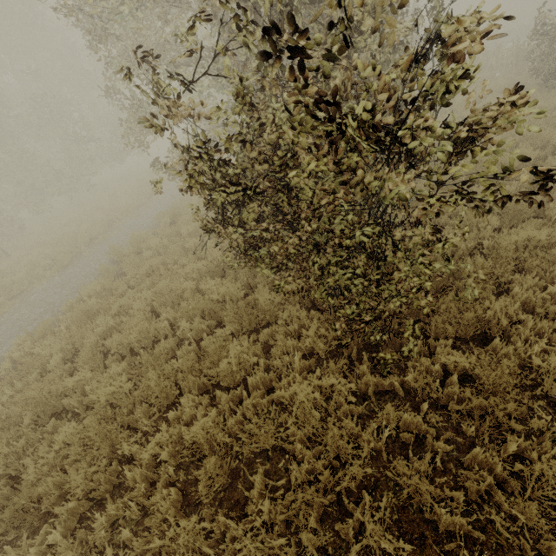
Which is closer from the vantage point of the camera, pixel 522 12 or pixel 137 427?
pixel 137 427

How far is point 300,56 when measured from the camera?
1196 mm

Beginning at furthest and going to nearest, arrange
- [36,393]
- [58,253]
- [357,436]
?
[58,253] → [36,393] → [357,436]

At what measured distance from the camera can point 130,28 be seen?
19.4 ft

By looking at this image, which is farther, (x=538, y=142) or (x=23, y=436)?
(x=538, y=142)

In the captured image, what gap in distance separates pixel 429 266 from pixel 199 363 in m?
3.85

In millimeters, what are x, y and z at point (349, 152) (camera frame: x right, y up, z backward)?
(525, 920, -2037)

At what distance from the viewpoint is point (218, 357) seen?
4.61m

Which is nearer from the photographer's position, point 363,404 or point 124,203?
point 363,404

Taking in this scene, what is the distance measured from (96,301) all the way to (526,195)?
28.3 ft

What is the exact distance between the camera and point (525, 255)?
4.51 metres

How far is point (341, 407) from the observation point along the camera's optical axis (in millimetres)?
3561

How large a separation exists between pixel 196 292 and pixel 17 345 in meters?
4.64

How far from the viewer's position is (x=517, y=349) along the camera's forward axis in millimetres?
3604

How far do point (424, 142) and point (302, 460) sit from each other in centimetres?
357

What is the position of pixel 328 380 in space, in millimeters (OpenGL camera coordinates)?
(689, -1395, -3768)

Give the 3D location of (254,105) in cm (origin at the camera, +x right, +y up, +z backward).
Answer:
(-25, 181, -292)

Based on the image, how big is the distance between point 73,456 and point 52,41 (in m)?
25.6

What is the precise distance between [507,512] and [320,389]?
2105 millimetres

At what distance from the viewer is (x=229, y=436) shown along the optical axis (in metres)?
3.78

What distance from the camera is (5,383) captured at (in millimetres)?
5621

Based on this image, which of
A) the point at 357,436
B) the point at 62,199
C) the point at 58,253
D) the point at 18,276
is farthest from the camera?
the point at 62,199

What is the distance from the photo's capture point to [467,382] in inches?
144
